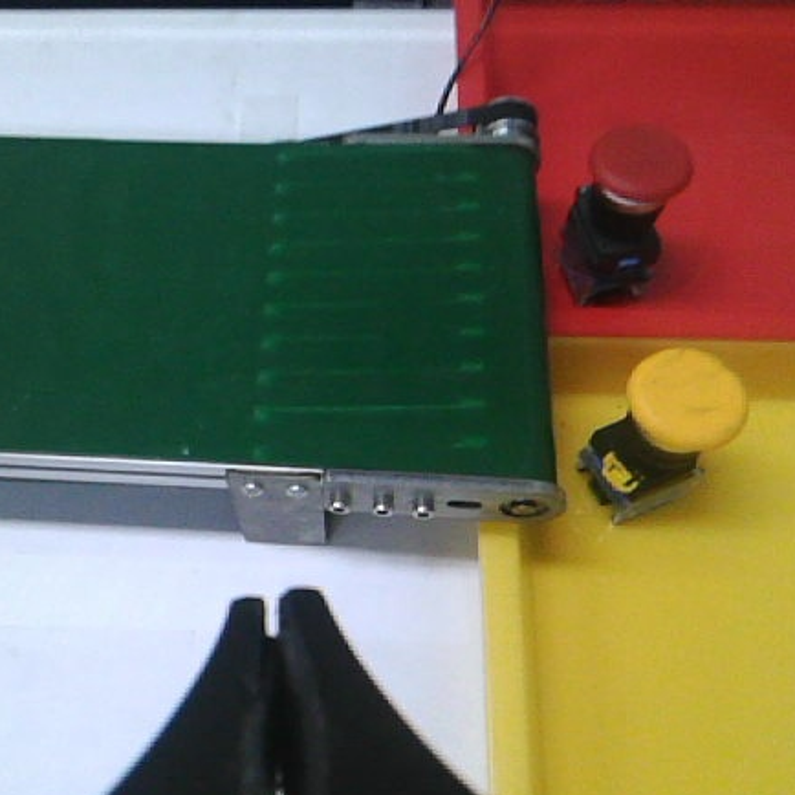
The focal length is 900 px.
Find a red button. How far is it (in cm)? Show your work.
Location: (643, 163)
Edge pixels: (590, 163), (691, 163)
Apparent size = 691 − 590 = 101 px
Physical size ≈ 3.7 cm
Depth = focal length × physical size / apparent size = 900 × 3.7 / 101 = 33.0 cm
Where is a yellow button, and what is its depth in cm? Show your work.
Location: (687, 402)
Edge pixels: (686, 348), (686, 451)
Apparent size = 451 − 348 = 103 px
Physical size ≈ 3.6 cm
Depth = focal length × physical size / apparent size = 900 × 3.6 / 103 = 31.5 cm
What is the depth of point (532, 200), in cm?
35.7
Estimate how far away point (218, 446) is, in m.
0.313
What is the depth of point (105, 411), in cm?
32.3
